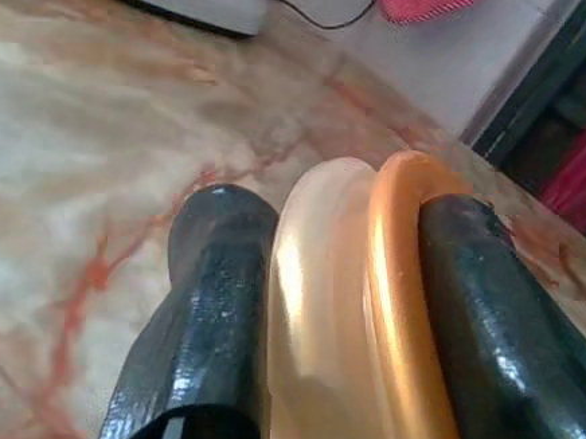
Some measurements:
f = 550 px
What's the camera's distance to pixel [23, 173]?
about 28.6 cm
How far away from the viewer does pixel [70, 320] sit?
about 23.3 cm
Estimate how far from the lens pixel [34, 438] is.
about 19.0 cm
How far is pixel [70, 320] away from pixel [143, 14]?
about 36.8 cm
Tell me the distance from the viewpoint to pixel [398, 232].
about 7.8 cm
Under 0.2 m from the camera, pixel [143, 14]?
no
